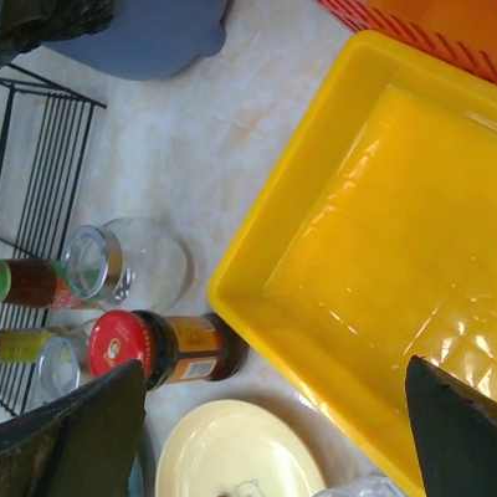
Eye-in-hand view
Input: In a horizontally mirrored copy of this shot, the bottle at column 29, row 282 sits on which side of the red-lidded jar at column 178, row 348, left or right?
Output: right
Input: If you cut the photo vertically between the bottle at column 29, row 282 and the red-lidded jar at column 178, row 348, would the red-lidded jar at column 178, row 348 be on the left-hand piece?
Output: no
